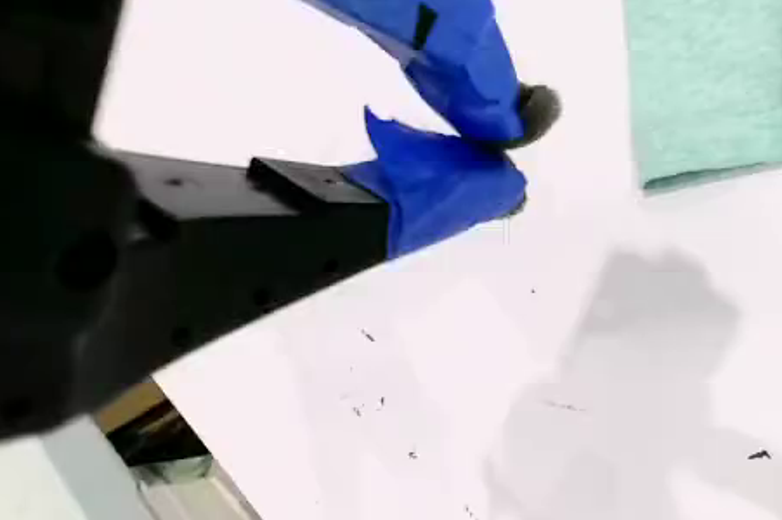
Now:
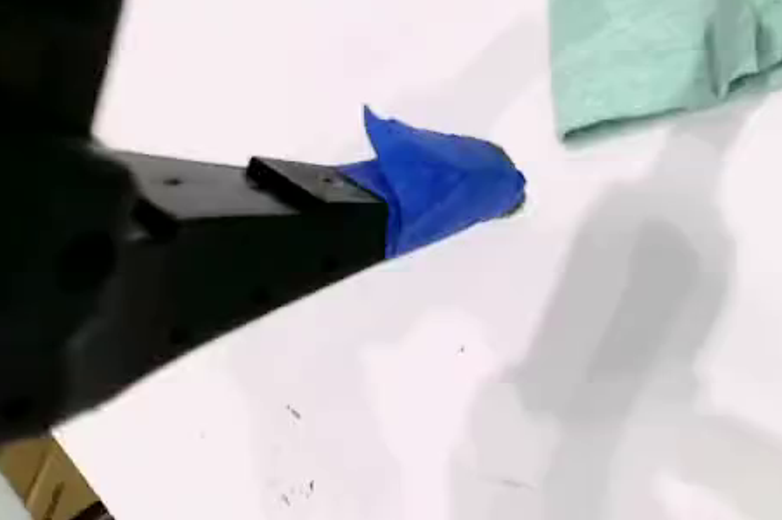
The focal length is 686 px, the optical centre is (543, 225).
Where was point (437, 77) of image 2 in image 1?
[520, 8]
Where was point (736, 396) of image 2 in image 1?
out of view
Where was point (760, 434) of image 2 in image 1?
out of view
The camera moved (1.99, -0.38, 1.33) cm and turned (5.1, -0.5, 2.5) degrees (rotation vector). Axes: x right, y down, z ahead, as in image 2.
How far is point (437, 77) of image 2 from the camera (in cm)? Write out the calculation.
In image 1: (520, 8)
Lens distortion: small
Without the rotation = (520, 8) rotated by (-5.1, 0.5, -2.5) degrees = (519, 75)
Shift in x = 519 - 437 = 82 px
Pixels from centre = 519 - 543 = -24 px
Depth = (focal length * move right - pixels from centre * move ahead) / shift = (686 * 1.99 - (-24) * 1.33) / 82 = (1365.14 - (-31.92)) / 82 = 1397.06 / 82 = 17.0 cm
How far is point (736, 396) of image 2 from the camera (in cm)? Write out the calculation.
In image 1: out of view, so can't triangulate
Depth by eye: about 13.5 cm
